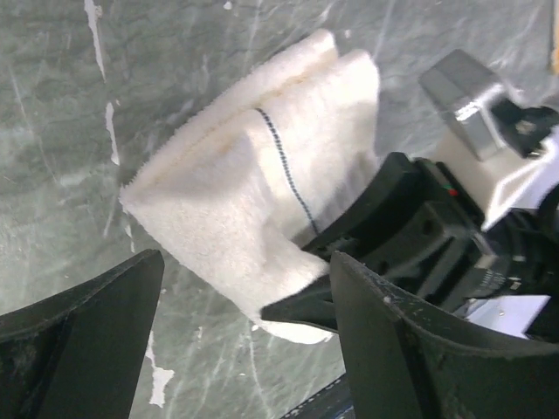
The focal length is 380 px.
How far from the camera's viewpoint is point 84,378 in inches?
3.26

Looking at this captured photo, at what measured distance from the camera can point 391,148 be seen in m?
0.33

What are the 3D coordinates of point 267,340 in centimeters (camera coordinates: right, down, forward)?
(-1.0, 11.0, 31.7)

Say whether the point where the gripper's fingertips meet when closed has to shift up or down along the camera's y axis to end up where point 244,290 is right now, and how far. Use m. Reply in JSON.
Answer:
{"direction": "down", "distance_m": 0.027}

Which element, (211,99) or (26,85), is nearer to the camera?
(26,85)

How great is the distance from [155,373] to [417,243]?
19.1 cm

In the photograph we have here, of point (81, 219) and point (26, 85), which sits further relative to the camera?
point (81, 219)

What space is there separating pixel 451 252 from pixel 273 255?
0.291ft

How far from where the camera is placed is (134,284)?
11.5 cm

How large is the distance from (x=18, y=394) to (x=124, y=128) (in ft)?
0.48

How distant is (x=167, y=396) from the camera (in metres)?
0.27

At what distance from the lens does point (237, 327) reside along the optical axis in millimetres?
288

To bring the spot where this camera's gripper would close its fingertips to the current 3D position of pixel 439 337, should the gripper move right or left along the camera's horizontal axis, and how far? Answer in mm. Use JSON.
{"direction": "right", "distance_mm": 42}

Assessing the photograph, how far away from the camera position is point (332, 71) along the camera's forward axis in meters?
0.23

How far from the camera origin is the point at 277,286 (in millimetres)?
211

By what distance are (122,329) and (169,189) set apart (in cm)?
8.7

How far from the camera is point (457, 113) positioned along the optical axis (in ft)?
0.55

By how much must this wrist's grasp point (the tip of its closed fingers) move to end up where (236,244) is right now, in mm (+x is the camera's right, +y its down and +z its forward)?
(-8, 0, 42)

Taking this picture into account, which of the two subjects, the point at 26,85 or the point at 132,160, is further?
the point at 132,160

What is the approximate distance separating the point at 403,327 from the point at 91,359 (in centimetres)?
7.2

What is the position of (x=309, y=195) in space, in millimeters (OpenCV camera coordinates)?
(20, -9, 259)

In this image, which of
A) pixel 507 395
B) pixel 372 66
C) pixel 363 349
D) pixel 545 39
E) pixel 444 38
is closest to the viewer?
pixel 507 395

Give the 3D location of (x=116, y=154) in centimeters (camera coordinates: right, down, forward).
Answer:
(-8.2, -2.8, 18.6)

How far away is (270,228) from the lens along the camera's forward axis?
0.21 m

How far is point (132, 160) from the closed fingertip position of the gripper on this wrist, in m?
0.09

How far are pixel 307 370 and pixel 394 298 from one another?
31.2cm

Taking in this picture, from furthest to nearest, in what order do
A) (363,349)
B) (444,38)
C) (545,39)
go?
(545,39) → (444,38) → (363,349)
